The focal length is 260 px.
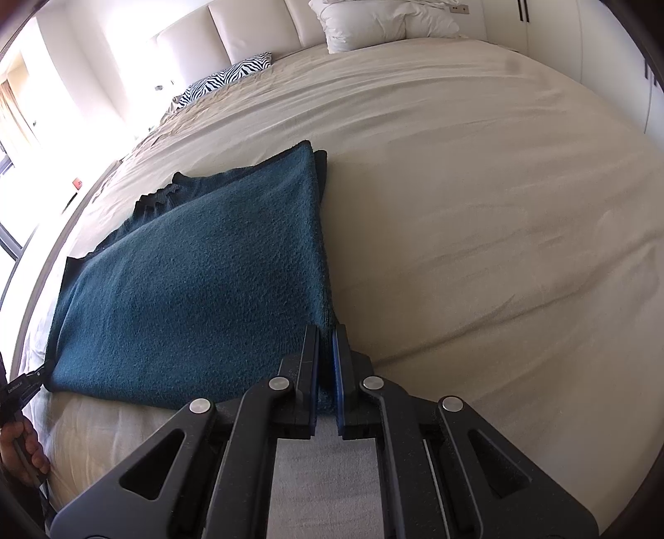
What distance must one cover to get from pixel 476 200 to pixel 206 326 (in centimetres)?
22.5

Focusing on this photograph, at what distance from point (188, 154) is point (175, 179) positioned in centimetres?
14.7

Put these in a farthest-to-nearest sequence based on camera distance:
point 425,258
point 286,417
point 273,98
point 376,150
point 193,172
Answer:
1. point 273,98
2. point 193,172
3. point 376,150
4. point 425,258
5. point 286,417

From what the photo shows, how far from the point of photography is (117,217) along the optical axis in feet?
1.229

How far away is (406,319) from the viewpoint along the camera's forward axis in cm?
15.0

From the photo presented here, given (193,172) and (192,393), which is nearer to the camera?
(192,393)

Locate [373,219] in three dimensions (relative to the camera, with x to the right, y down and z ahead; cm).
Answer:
(3.7, -3.7, 20.0)

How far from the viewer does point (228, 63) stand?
117.4cm

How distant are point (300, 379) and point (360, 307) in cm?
8.8

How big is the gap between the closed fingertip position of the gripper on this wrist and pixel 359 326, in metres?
0.033

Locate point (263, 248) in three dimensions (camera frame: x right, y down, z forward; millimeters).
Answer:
(-46, -13, 183)

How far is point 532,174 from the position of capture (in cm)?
16.4

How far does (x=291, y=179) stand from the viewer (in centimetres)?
22.8

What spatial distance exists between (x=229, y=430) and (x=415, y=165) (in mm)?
236

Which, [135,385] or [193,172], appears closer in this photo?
[135,385]

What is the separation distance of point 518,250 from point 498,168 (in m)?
0.087

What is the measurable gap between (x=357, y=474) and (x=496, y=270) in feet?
0.498

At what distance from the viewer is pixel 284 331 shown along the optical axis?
0.488 feet

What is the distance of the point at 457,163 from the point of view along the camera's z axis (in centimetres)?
19.9

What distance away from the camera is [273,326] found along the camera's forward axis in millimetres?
151

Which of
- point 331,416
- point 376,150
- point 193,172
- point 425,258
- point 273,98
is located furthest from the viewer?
point 273,98

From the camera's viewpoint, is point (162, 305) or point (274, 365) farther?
point (162, 305)

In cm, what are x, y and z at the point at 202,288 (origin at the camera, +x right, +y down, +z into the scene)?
(-9.3, 1.7, 17.6)

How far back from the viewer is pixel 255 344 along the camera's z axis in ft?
0.487

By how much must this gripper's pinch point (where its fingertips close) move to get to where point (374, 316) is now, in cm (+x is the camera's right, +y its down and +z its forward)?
(2.9, -0.5, 2.9)

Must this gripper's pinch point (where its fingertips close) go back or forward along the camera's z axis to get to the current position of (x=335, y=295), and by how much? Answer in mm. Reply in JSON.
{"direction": "forward", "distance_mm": 45}

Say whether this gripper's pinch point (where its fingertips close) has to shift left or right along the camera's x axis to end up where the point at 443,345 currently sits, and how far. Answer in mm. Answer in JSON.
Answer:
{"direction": "right", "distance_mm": 69}
